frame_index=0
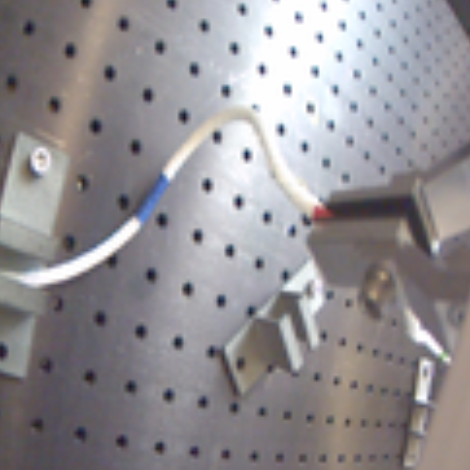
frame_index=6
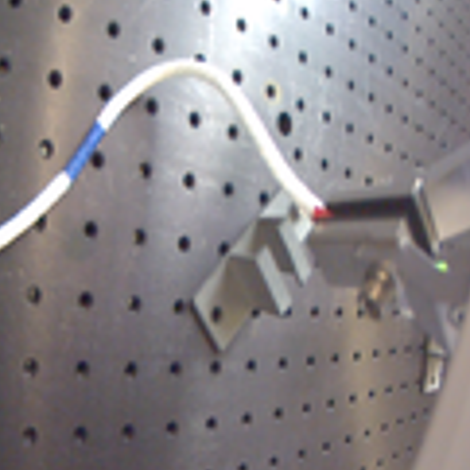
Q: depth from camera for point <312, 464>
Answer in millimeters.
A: Approximately 267 millimetres.
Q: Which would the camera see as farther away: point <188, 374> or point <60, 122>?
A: The more distant is point <188, 374>.
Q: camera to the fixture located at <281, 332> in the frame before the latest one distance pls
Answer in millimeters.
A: Its depth is about 249 millimetres.
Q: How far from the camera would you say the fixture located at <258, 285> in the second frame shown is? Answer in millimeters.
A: Roughly 211 millimetres from the viewpoint.
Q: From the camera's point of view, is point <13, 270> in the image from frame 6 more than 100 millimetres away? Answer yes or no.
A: yes
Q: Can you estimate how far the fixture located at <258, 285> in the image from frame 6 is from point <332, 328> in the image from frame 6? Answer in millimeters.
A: Straight line: 86 millimetres.
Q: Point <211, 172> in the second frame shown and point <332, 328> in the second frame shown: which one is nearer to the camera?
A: Point <211, 172> in the second frame shown, by the look of it.
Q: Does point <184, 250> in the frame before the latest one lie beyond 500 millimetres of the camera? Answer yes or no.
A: no
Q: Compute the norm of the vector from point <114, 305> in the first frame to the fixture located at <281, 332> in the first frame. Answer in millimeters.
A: About 102 millimetres, straight-line.
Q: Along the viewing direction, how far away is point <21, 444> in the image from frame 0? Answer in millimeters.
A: 184 millimetres from the camera.
